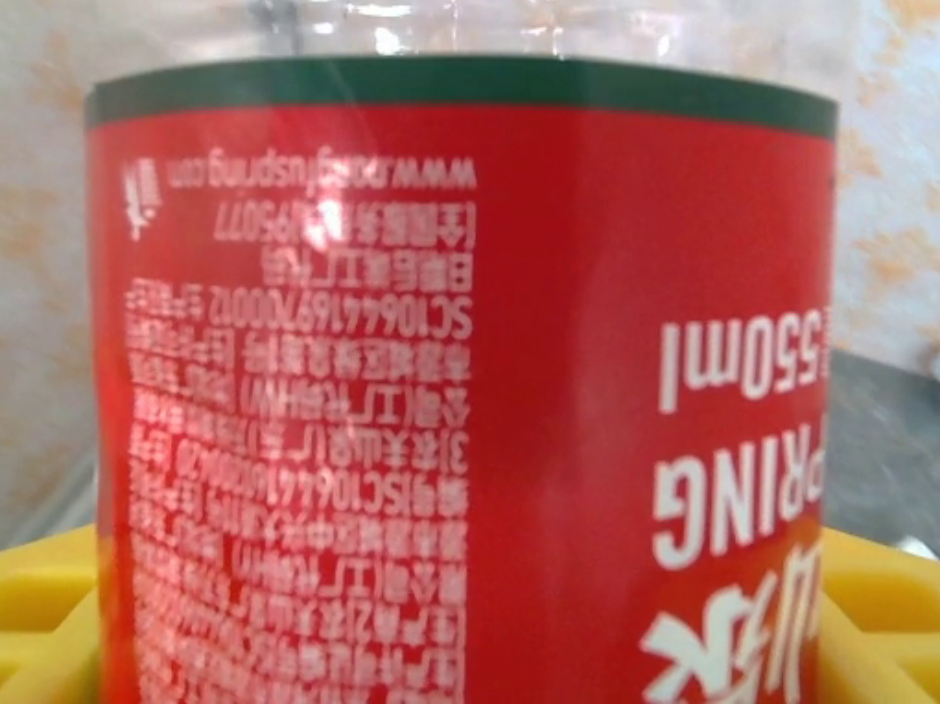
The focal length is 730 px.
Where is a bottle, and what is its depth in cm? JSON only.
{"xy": [461, 100], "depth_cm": 4.9}
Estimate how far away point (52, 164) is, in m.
0.438
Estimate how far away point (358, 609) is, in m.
0.050
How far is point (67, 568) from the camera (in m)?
0.072
